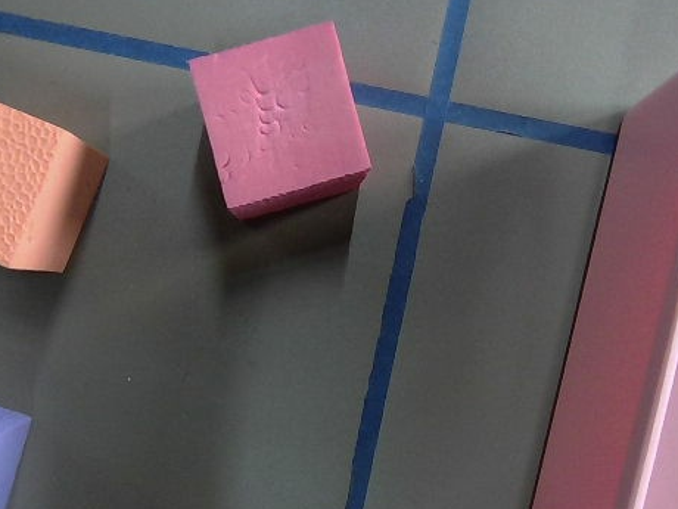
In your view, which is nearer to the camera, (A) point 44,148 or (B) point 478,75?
(A) point 44,148

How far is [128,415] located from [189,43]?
0.181 meters

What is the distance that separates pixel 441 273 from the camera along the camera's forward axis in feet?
1.084

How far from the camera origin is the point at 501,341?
0.331 metres

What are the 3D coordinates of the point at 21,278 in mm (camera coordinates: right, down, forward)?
(-153, 11, 321)

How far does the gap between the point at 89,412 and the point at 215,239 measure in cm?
10.4

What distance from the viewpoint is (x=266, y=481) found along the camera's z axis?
1.061 ft

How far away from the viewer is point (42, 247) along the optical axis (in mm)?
286

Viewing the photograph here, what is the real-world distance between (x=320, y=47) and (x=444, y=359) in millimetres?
154

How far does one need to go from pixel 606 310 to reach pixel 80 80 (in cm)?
26.3

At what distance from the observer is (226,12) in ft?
1.082

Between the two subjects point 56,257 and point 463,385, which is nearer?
point 56,257

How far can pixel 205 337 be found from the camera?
324mm

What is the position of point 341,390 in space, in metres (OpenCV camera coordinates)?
(0.001, 0.065, 0.326)

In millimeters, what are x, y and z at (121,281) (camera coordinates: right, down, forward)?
(-105, 13, 323)

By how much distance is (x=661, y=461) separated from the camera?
1.086ft

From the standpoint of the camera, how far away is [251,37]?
33.0 cm

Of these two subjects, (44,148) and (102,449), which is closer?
(44,148)

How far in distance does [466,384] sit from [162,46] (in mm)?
218

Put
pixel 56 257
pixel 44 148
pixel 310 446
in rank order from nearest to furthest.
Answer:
pixel 44 148 < pixel 56 257 < pixel 310 446

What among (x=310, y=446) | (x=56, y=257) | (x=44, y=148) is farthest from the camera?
(x=310, y=446)

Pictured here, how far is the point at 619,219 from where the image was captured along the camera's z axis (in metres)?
0.309
